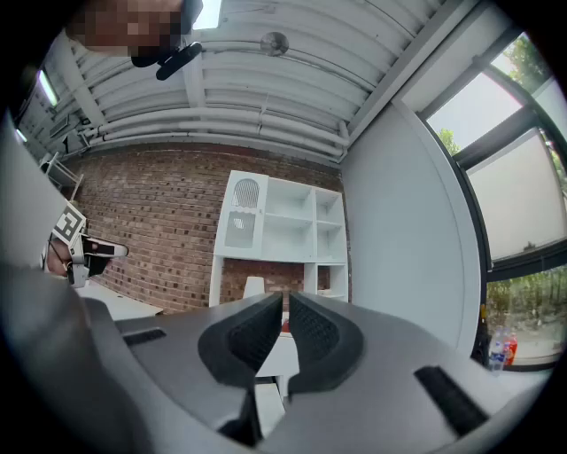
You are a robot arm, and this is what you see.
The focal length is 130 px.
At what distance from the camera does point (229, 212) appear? 88.4 centimetres.
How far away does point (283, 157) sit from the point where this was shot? 159.3 centimetres.
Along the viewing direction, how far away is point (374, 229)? 115.1 centimetres.
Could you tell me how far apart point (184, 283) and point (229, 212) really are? 75.3 centimetres.
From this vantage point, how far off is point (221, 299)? 98.2 centimetres.
